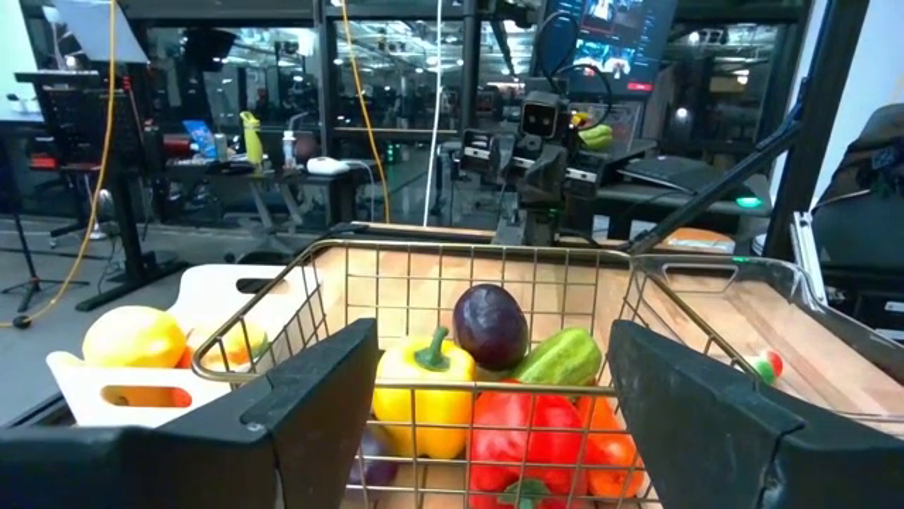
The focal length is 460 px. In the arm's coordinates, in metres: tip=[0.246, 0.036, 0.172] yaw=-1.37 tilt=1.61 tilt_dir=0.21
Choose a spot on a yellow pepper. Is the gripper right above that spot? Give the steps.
Yellow pepper: pixel (431, 361)
Where the gripper would land: below the image
Error right in the image ≈ -0.025 m
Error up in the image ≈ 0.179 m
Image right, in the arm's axes = (cos(yaw), sin(yaw)) = (cos(-1.37), sin(-1.37)) = (0.199, -0.980)
Image up, in the arm's axes = (-sin(yaw), cos(yaw)) = (0.980, 0.199)
Move = error right · image right + error up · image up = -0.025 · (0.199, -0.980) + 0.179 · (0.980, 0.199) = (0.170, 0.060) m
Target = tip + move = (0.246, 0.036) + (0.170, 0.060) = (0.416, 0.096) m
Distance to move = √(0.170² + 0.060²) = 0.180 m
Lined up (within 0.02 m)? 0.180 ≥ 0.02, so no
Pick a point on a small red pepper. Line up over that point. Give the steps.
Small red pepper: pixel (500, 407)
Where the gripper would land: below the image
Error right in the image ≈ 0.018 m
Error up in the image ≈ 0.130 m
Image right, in the arm's axes = (cos(yaw), sin(yaw)) = (cos(-1.37), sin(-1.37)) = (0.199, -0.980)
Image up, in the arm's axes = (-sin(yaw), cos(yaw)) = (0.980, 0.199)
Move = error right · image right + error up · image up = 0.018 · (0.199, -0.980) + 0.130 · (0.980, 0.199) = (0.131, 0.008) m
Target = tip + move = (0.246, 0.036) + (0.131, 0.008) = (0.377, 0.044) m
Distance to move = √(0.131² + 0.008²) = 0.131 m
Already lined up (within 0.02 m)? 0.131 ≥ 0.02, so no
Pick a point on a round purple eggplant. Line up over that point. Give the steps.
Round purple eggplant: pixel (488, 317)
Where the gripper would land: below the image
Error right in the image ≈ 0.015 m
Error up in the image ≈ 0.213 m
Image right, in the arm's axes = (cos(yaw), sin(yaw)) = (cos(-1.37), sin(-1.37)) = (0.199, -0.980)
Image up, in the arm's axes = (-sin(yaw), cos(yaw)) = (0.980, 0.199)
Move = error right · image right + error up · image up = 0.015 · (0.199, -0.980) + 0.213 · (0.980, 0.199) = (0.212, 0.028) m
Target = tip + move = (0.246, 0.036) + (0.212, 0.028) = (0.458, 0.064) m
Distance to move = √(0.212² + 0.028²) = 0.214 m
Already lined up (within 0.02 m)? 0.214 ≥ 0.02, so no
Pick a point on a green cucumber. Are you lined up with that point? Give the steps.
Green cucumber: pixel (562, 361)
Where the gripper would land: below the image
Error right in the image ≈ 0.075 m
Error up in the image ≈ 0.219 m
Image right, in the arm's axes = (cos(yaw), sin(yaw)) = (cos(-1.37), sin(-1.37)) = (0.199, -0.980)
Image up, in the arm's axes = (-sin(yaw), cos(yaw)) = (0.980, 0.199)
Move = error right · image right + error up · image up = 0.075 · (0.199, -0.980) + 0.219 · (0.980, 0.199) = (0.230, -0.030) m
Target = tip + move = (0.246, 0.036) + (0.230, -0.030) = (0.476, 0.006) m
Distance to move = √(0.230² + (-0.030)²) = 0.232 m
Lined up (within 0.02 m)? 0.232 ≥ 0.02, so no
